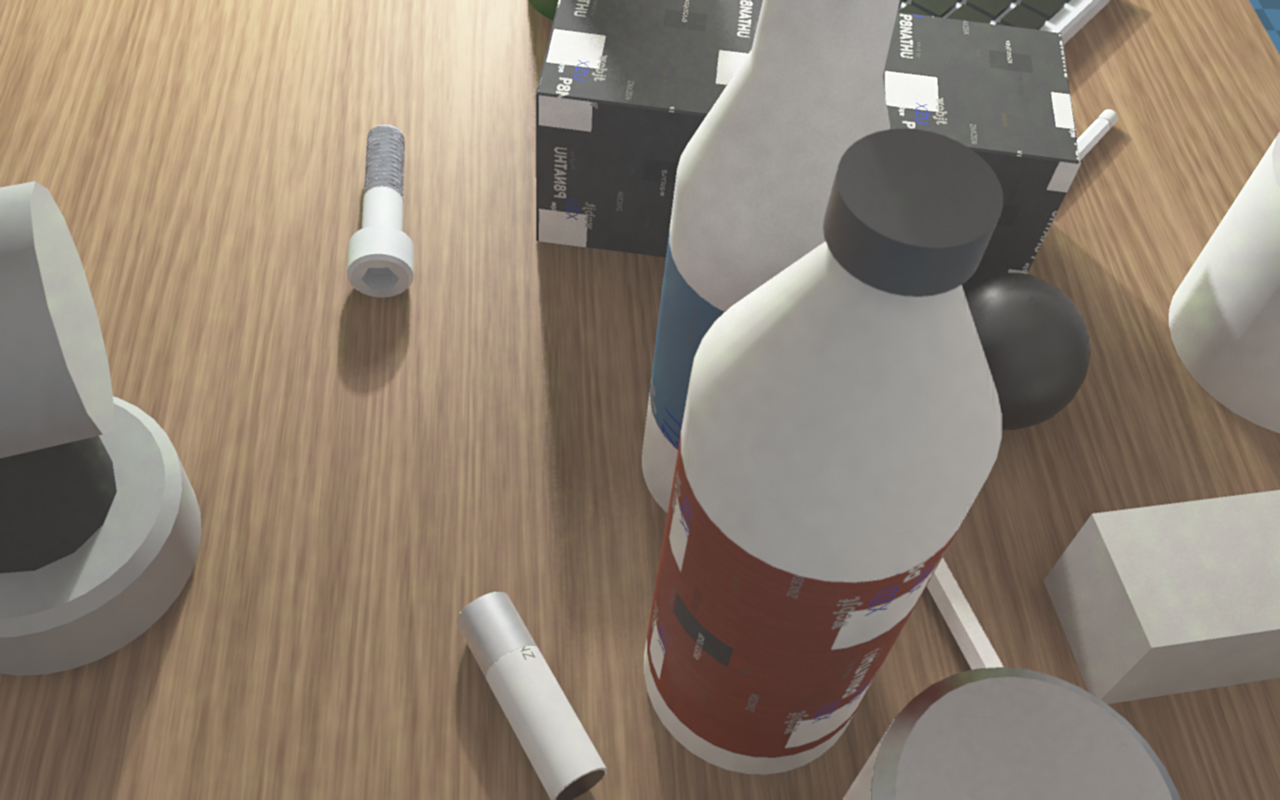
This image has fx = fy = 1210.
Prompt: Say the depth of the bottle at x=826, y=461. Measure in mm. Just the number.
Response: 243

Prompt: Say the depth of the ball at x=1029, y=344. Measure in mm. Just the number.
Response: 409

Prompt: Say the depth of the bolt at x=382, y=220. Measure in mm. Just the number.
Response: 466

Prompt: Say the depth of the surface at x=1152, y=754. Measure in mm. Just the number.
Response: 256

